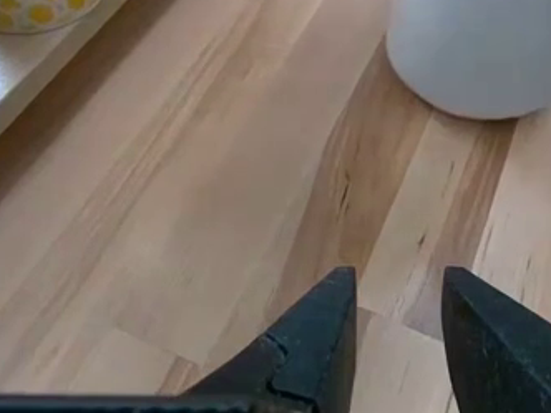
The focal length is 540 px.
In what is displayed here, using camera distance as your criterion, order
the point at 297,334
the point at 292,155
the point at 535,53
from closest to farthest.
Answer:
the point at 297,334
the point at 535,53
the point at 292,155

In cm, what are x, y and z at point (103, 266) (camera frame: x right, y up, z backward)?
(-7.4, -2.6, -24.8)

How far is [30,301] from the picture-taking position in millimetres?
243

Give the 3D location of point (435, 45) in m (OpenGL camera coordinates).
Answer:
(0.074, 0.075, -0.240)

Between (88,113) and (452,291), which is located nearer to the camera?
(452,291)

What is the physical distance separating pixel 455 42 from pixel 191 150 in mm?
137

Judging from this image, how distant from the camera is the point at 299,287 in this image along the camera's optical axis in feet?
0.77

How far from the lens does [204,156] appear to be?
0.898ft

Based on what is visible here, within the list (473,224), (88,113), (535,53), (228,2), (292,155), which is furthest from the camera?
(228,2)

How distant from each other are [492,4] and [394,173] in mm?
91

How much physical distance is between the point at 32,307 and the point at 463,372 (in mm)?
203

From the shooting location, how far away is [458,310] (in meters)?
0.09

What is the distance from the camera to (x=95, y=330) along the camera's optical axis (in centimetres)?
23.4

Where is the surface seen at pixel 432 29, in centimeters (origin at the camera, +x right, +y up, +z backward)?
(7.1, 8.1, -23.4)

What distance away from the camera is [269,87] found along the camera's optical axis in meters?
0.29

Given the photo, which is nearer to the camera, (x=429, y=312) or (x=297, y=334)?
(x=297, y=334)

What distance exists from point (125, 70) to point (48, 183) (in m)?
0.08

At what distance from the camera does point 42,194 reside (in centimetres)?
26.9

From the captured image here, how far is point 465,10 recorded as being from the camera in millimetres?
213

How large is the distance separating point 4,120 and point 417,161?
186mm

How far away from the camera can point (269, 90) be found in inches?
11.51

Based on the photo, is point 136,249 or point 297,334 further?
point 136,249

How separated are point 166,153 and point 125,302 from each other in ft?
0.25
